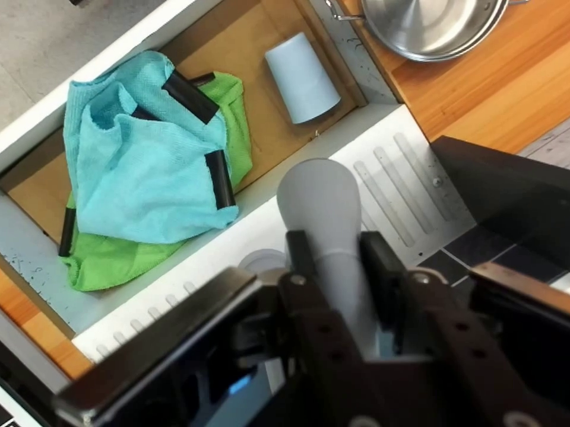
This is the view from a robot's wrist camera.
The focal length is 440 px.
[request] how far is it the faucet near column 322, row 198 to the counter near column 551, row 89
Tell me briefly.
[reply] Straight-line distance, the faucet to the counter: 245 mm.
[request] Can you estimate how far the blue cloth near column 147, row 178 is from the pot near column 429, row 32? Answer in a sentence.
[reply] The pot and the blue cloth sit about 241 mm from each other.
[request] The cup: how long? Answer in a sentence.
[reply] End to end, the cup spans about 66 mm.
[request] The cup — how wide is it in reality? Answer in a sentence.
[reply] The real-world width of the cup is close to 41 mm.
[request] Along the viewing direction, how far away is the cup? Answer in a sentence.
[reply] Looking through the camera, the cup is about 363 mm away.
